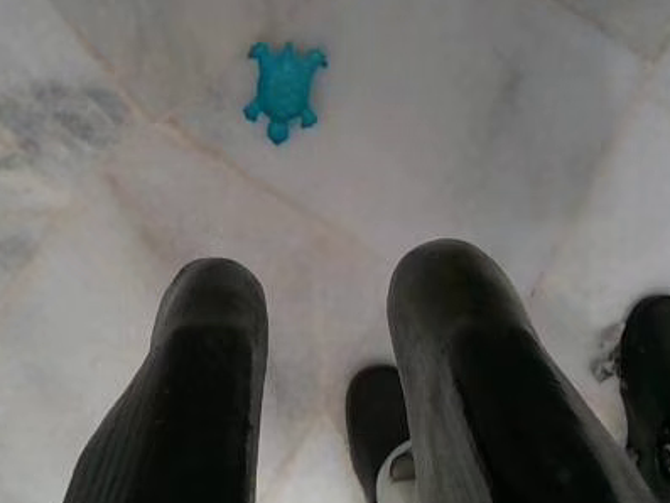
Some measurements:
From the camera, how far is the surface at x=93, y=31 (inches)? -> 24.7 inches
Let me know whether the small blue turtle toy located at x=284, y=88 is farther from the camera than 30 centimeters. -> Yes
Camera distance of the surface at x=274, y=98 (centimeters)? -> 61.8 centimeters
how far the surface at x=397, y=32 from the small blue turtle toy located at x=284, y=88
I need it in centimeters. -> 11.9 centimeters
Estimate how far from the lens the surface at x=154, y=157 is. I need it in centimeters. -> 62.6 centimeters
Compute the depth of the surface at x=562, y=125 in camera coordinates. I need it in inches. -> 25.5 inches
